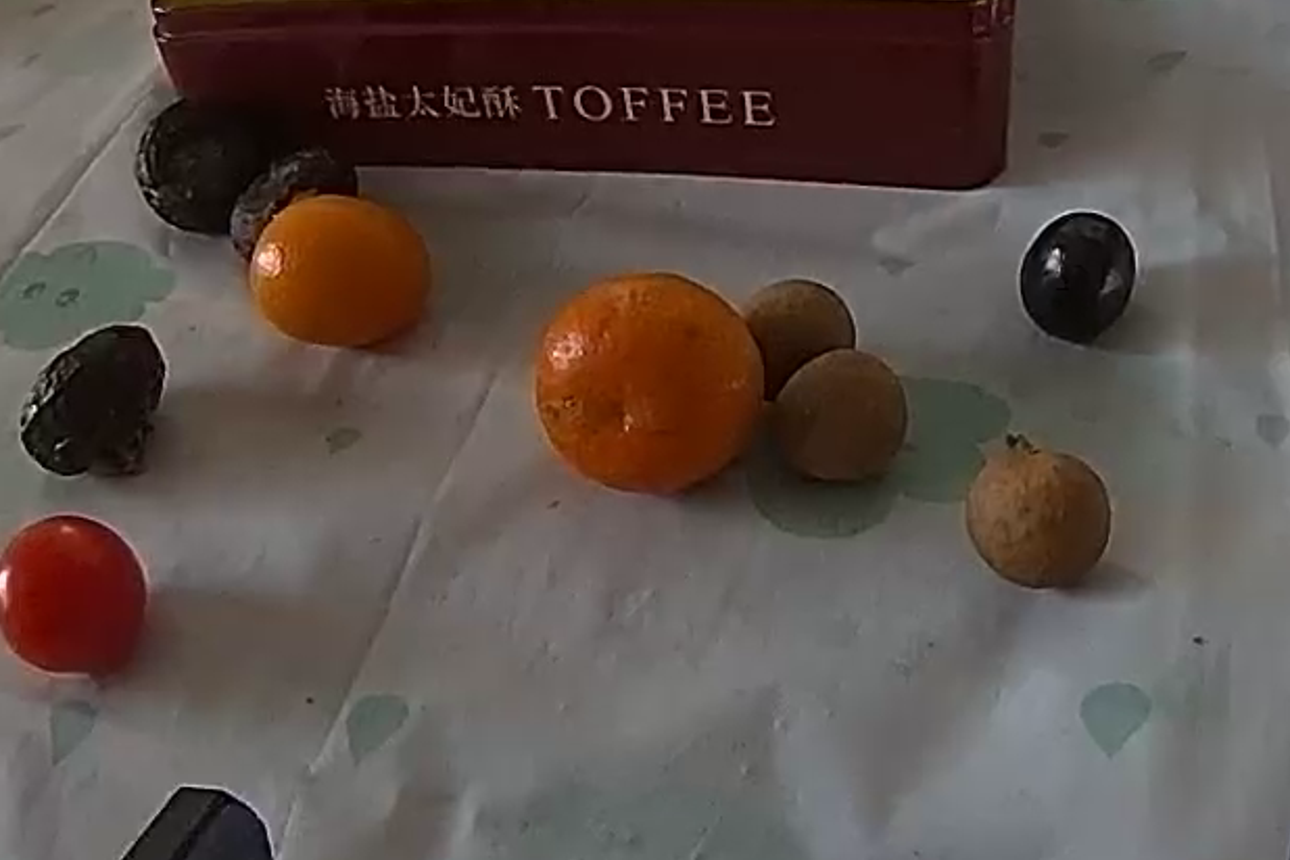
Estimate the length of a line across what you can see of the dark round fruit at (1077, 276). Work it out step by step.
True size ≈ 2.7 cm
Edges: (1049, 334), (1107, 218)
Size in the image = √((1107 − 1049)² + (334 − 218)²) = 130 px
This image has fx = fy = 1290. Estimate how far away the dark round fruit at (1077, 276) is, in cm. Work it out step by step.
Depth = focal length × true size / size in the image = 1290 × 2.7 / 130 = 26.8 cm
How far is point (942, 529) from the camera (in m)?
0.24
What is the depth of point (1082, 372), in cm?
26.3
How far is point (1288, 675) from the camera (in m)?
0.21
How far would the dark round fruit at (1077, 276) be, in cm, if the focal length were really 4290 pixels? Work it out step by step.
Depth = focal length × true size / size in the image = 4290 × 2.7 / 130 = 89.1 cm
